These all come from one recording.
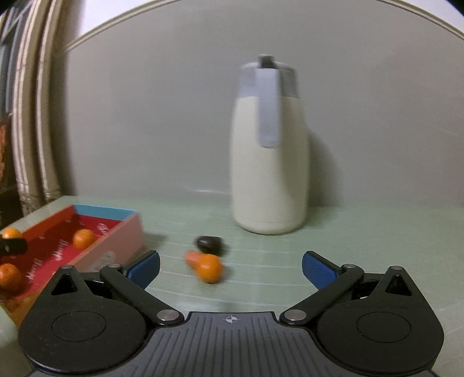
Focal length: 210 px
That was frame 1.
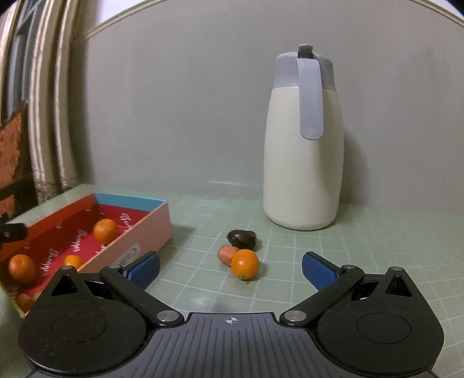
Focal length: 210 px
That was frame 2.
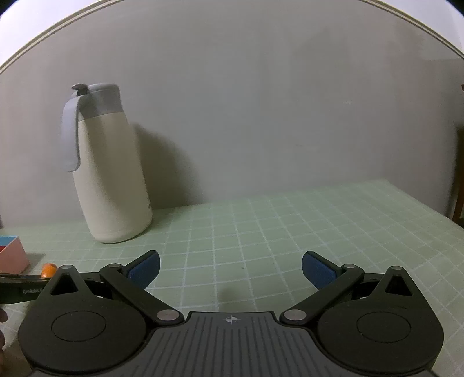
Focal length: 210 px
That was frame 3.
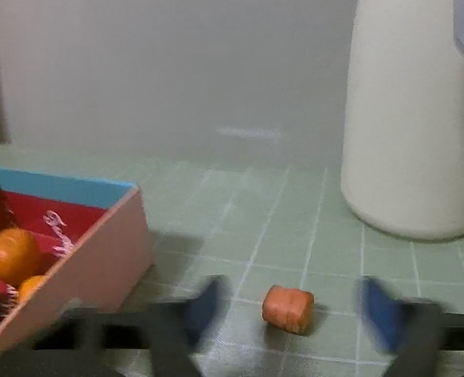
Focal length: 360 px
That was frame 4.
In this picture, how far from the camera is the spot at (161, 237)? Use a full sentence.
From where the picture was taken, the spot at (161, 237) is about 27.8 cm away.
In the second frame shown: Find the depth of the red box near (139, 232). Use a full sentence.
The range from the camera to the red box near (139, 232) is 23.3 cm.
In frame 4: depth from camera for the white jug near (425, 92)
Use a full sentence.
Looking through the camera, the white jug near (425, 92) is about 19.5 cm away.
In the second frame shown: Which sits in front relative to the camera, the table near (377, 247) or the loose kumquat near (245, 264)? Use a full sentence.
For the table near (377, 247) versus the loose kumquat near (245, 264), closer to the camera is the loose kumquat.
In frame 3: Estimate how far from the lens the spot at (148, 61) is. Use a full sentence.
The depth of the spot at (148, 61) is 36.7 cm.
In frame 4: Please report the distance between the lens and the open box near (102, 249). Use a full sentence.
The open box near (102, 249) appears at a camera distance of 18.6 cm.
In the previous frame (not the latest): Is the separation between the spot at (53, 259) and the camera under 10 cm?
No.
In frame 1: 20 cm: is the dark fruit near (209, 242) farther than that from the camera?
Yes.
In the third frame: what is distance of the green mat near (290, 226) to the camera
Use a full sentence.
Looking through the camera, the green mat near (290, 226) is about 33.3 cm away.
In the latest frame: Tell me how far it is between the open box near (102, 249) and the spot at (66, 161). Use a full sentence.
The actual distance between the open box near (102, 249) and the spot at (66, 161) is close to 29.9 cm.
